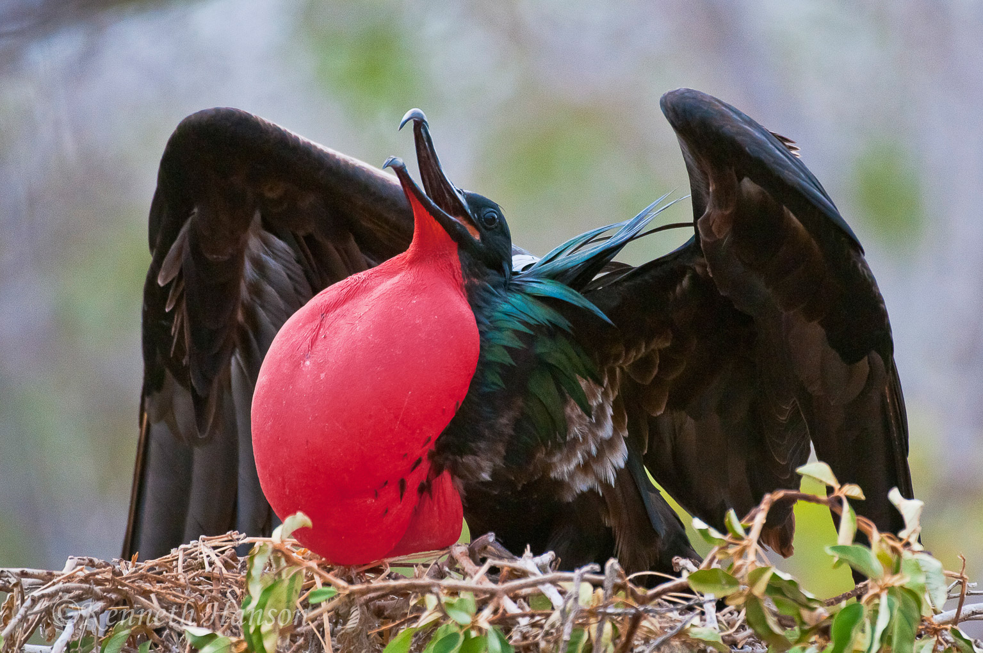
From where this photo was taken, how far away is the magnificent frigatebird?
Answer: about 108.2 cm
